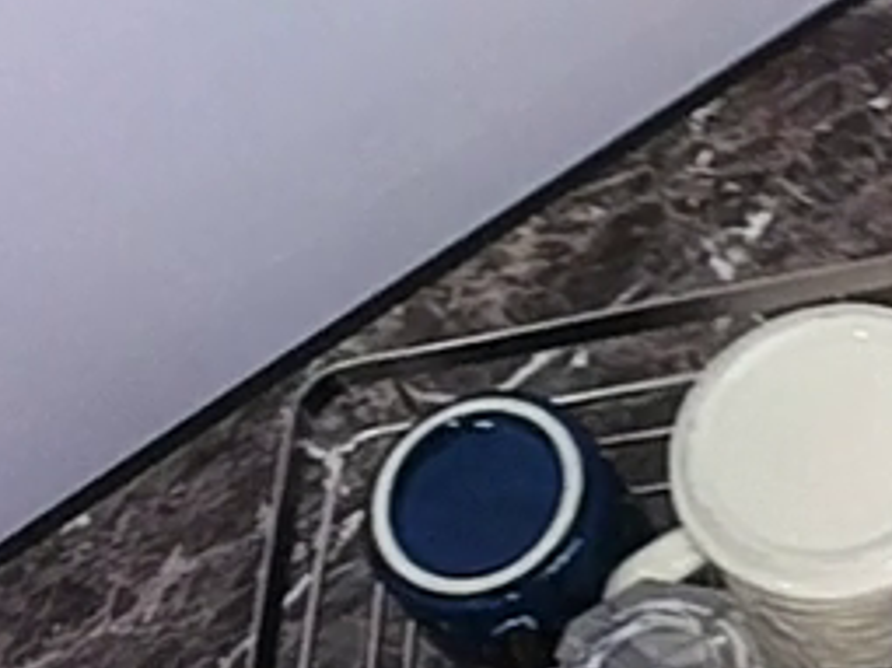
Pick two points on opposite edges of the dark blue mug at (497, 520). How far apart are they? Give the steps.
Actual size ≈ 8.1 cm
Endpoints: (421, 625), (572, 419)
Size in pixels = √((572 − 421)² + (625 − 419)²) = 255 px
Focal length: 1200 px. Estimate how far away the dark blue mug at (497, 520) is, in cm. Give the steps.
Depth = focal length × actual size / size in pixels = 1200 × 8.1 / 255 = 38.1 cm
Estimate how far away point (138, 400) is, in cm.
60.9
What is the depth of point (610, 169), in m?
0.613
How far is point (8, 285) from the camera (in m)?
0.538
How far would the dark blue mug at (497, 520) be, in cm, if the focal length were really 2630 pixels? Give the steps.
Depth = focal length × actual size / size in pixels = 2630 × 8.1 / 255 = 83.5 cm
